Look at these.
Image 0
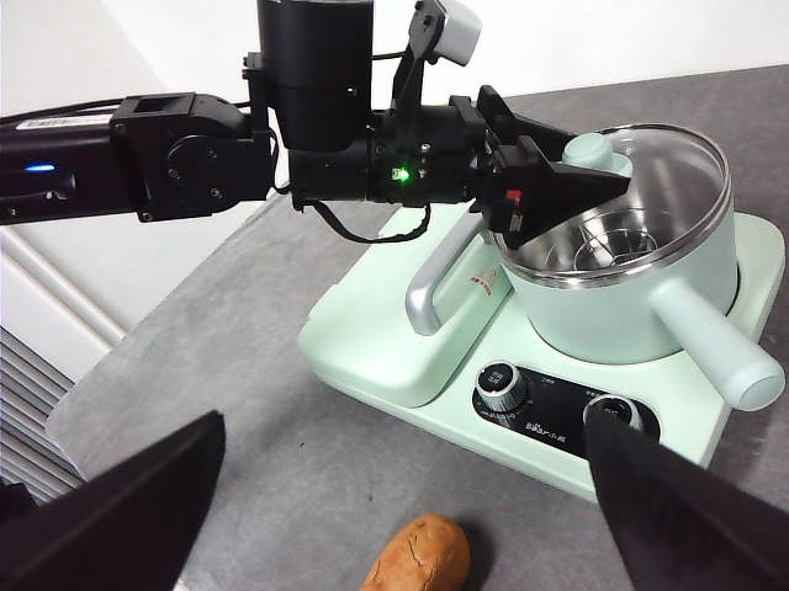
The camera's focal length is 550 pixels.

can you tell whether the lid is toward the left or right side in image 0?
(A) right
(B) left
A
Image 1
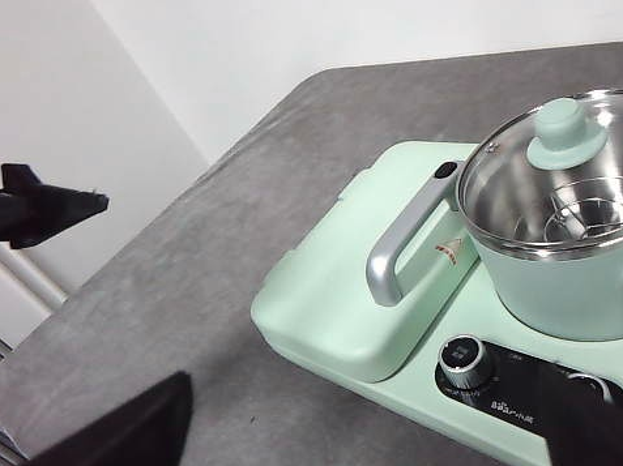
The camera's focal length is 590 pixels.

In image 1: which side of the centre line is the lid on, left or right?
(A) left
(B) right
B
